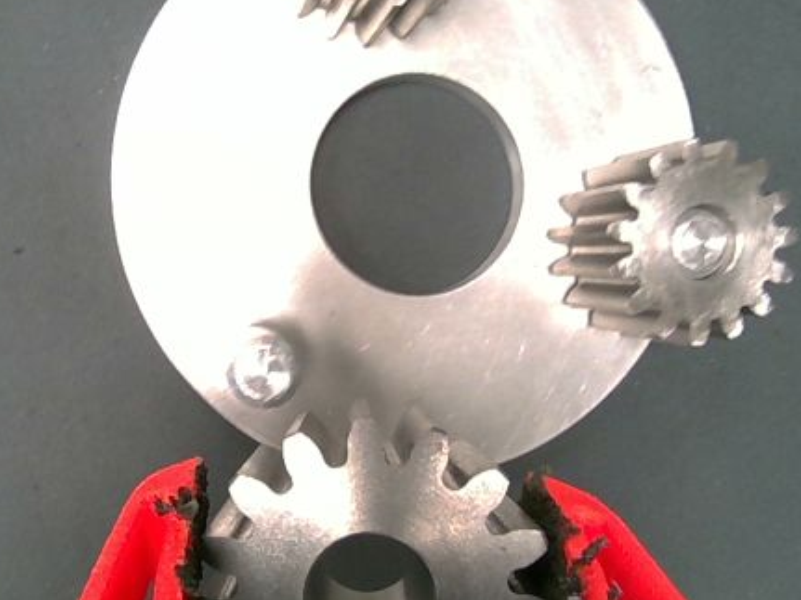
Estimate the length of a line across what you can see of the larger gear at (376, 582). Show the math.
Real size ≈ 3.3 cm
Edge pixels: (222, 595), (513, 572)
Apparent size = √((513 - 222)² + (595 - 572)²) = 292 px
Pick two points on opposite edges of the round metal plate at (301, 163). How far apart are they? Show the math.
Real size ≈ 10.7 cm
Edge pixels: (114, 149), (583, 185)
Apparent size = √((583 - 114)² + (185 - 149)²) = 470 px
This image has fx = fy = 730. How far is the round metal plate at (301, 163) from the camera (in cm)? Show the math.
Distance = focal length × real size / apparent size = 730 × 10.7 / 470 = 16.6 cm
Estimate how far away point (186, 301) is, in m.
0.162
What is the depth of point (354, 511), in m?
0.082
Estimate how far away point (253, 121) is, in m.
0.161
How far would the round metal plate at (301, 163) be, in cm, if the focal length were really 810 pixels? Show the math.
Distance = focal length × real size / apparent size = 810 × 10.7 / 470 = 18.4 cm
